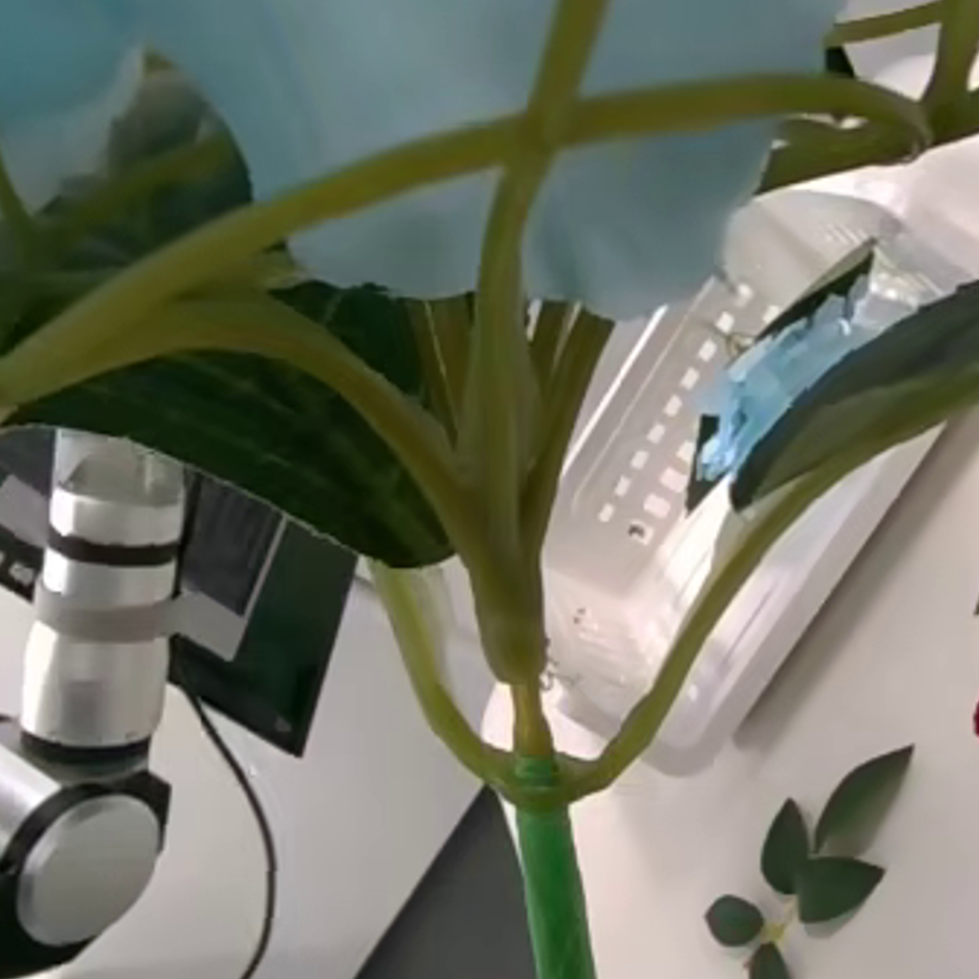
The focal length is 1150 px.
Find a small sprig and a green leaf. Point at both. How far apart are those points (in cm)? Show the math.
Small sprig: pixel (820, 878), depth ≈ 59.8 cm
Green leaf: pixel (863, 799), depth ≈ 60.1 cm
Gap across the image ≈ 4.7 cm
Depth gap = 60.1 − 59.8 = 0.3 cm
Distance = √(gap across the image² + depth gap²) = √(4.7² + 0.3²) = 4.7 cm
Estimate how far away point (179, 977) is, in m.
2.898
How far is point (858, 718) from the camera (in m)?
0.641
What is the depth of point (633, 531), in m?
0.936
